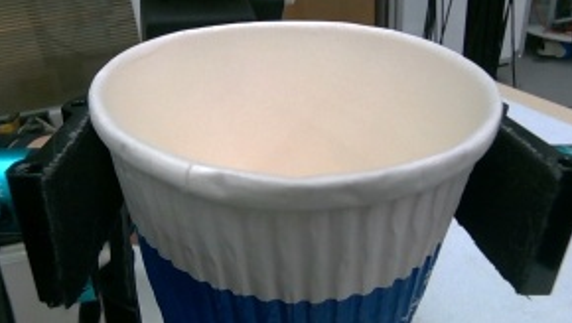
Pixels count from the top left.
Query: If I'm looking through this camera, how far away is the point at column 34, row 38 in metres? Format: JSON
Result: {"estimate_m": 2.061}
Query: If I'm looking through this camera, how far away is the point at column 496, row 32 in metres? Format: JSON
Result: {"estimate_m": 1.435}
Query: If I'm looking through this camera, how far away is the point at column 75, row 245 in metres? Format: JSON
Result: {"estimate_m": 0.073}
Query: If I'm looking through this camera, how far away is the cup at pixel column 290, row 235 in metres? Format: JSON
Result: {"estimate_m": 0.059}
Query: If I'm looking through this camera, how far away is the point at column 131, row 83 in metres? Format: JSON
Result: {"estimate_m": 0.084}
